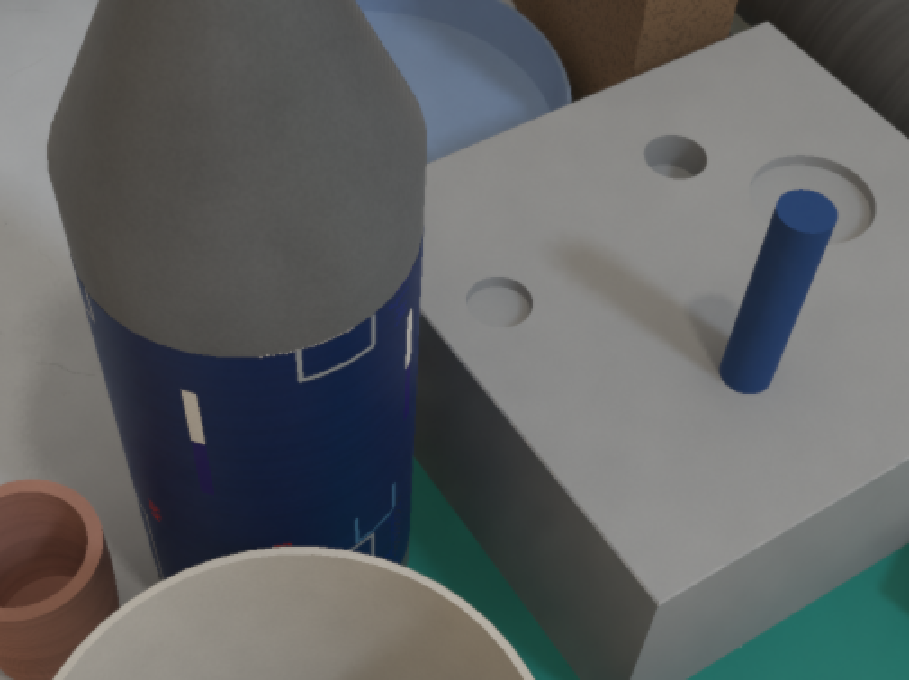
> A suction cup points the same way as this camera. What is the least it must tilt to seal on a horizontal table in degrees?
39°.
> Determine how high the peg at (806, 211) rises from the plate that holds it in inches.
2 inches.
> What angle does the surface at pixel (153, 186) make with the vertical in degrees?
26°.
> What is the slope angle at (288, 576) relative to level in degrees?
90°.
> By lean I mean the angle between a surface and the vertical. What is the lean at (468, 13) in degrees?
4°.
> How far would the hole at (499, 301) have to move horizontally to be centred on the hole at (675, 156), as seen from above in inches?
3 inches.
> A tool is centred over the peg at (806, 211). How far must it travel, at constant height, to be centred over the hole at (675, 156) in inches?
3 inches.
